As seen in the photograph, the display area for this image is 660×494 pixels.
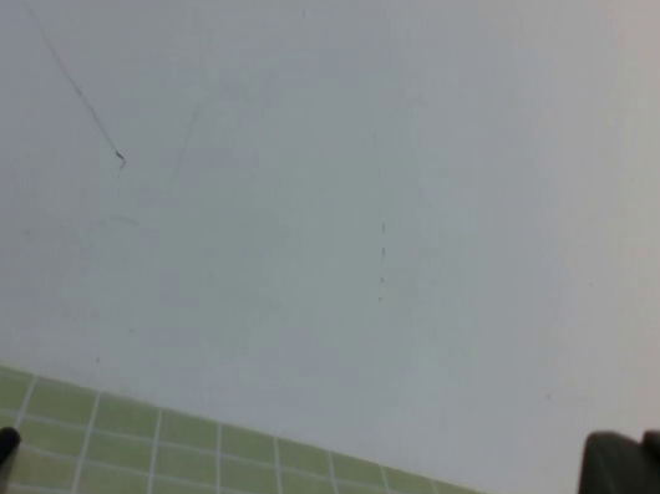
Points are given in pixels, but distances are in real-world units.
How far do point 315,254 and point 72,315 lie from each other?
0.193 meters

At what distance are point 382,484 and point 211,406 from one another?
0.162m

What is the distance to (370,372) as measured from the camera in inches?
25.14

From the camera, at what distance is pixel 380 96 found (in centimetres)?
56.2

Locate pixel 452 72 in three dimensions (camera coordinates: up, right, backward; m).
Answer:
(0.128, 0.090, -0.564)

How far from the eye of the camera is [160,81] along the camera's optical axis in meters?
0.538

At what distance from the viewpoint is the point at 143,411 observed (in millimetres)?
606

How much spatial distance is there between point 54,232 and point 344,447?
0.302m

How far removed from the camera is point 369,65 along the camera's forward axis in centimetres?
55.4

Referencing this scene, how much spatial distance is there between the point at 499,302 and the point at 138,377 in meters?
0.305

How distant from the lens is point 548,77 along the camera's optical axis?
575mm

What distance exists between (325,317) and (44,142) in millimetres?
249

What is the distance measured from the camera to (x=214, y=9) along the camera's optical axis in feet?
1.730

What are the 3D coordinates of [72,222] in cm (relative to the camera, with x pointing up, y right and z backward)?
(1.8, -18.9, -56.2)

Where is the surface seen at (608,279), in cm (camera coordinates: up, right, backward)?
(-2.8, 23.6, -64.2)

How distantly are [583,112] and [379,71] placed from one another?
6.45 inches

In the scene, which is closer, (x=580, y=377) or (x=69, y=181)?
(x=69, y=181)

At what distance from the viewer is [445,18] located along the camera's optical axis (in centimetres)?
55.0

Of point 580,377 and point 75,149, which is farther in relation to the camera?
point 580,377

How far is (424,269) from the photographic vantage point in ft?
2.013
